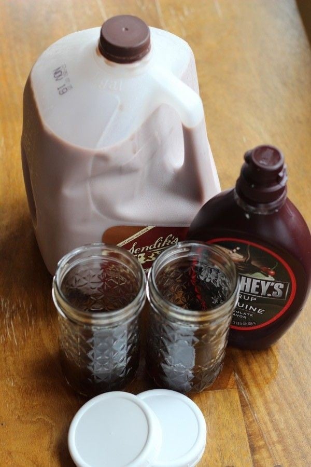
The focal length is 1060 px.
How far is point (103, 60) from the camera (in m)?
0.81
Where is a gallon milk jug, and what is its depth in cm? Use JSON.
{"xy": [114, 142], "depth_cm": 80.3}
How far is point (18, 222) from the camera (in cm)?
96.6
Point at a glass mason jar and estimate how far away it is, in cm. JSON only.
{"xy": [99, 317], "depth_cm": 78.7}
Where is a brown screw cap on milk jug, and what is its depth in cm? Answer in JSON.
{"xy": [124, 39], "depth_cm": 79.7}
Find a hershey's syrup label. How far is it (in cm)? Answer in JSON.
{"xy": [259, 283], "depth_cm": 83.8}
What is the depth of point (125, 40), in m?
0.80
